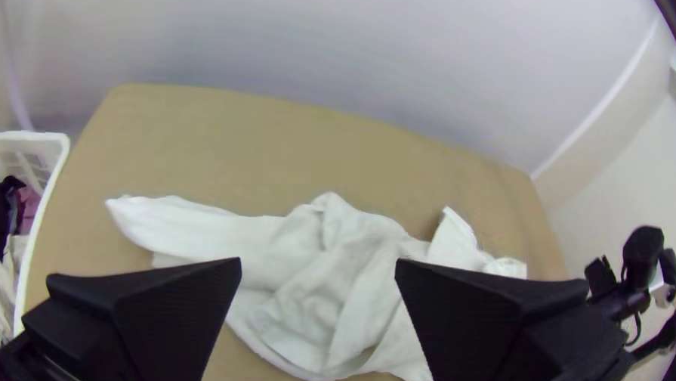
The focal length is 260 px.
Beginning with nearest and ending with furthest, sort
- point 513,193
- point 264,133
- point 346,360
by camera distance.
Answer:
point 346,360 → point 264,133 → point 513,193

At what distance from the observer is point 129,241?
21.8 centimetres

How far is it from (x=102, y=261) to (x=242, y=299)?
0.17m

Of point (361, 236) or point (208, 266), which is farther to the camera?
point (361, 236)

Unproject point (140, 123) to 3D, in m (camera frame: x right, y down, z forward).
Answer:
(-0.298, -0.107, 0.306)

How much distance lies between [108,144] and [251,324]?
324mm

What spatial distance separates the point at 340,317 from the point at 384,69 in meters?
0.48

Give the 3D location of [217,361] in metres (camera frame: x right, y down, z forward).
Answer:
(-0.114, 0.167, 0.194)

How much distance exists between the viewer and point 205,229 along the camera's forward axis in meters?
0.22

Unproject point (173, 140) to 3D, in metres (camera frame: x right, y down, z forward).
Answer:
(-0.233, -0.073, 0.315)

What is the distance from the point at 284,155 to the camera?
1.236 feet

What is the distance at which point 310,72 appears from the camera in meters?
0.49

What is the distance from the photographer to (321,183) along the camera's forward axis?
1.221 feet

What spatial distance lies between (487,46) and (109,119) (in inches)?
29.93

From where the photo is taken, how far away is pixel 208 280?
0.07m

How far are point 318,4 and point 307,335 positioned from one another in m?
0.48

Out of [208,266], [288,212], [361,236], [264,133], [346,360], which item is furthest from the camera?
[264,133]

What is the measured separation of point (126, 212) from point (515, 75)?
820 mm

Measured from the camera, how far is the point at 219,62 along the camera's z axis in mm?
424

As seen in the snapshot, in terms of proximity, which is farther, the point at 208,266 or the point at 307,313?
the point at 307,313

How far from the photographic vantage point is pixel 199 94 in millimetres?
384

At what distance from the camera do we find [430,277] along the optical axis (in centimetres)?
8.1

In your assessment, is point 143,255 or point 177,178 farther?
point 177,178
